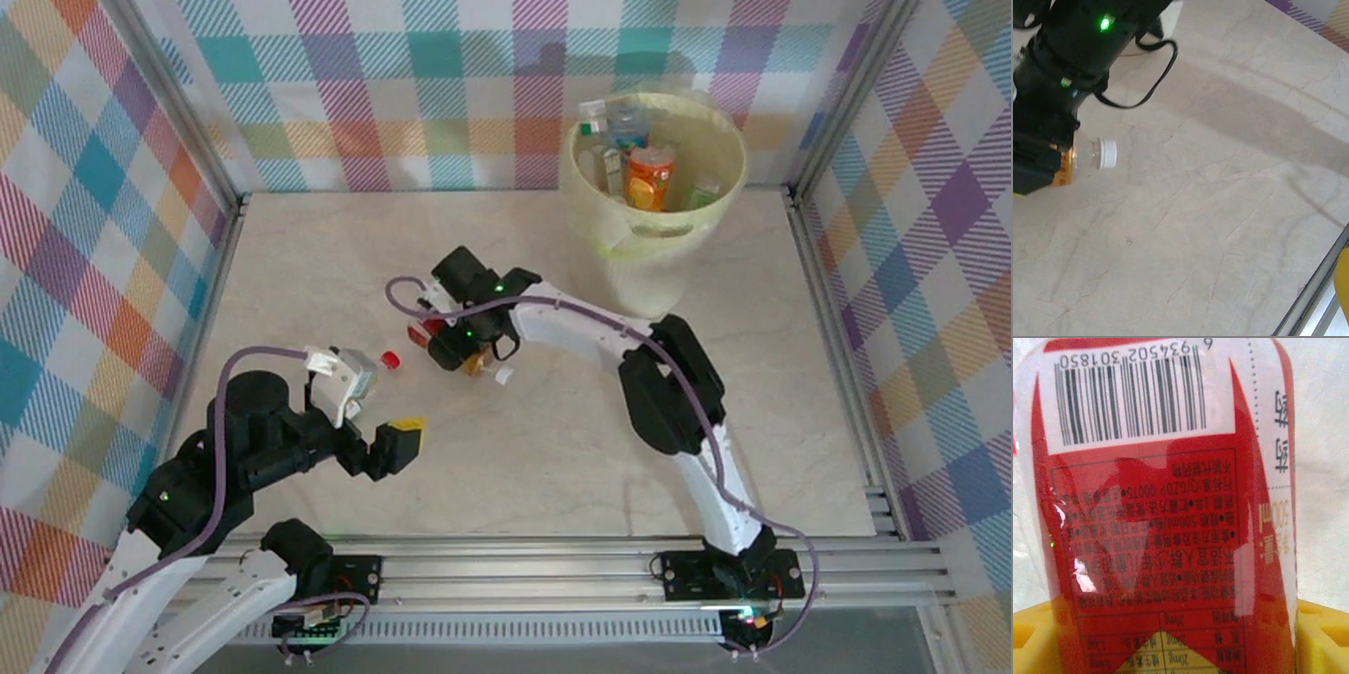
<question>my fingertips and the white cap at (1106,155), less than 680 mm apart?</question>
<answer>Yes.</answer>
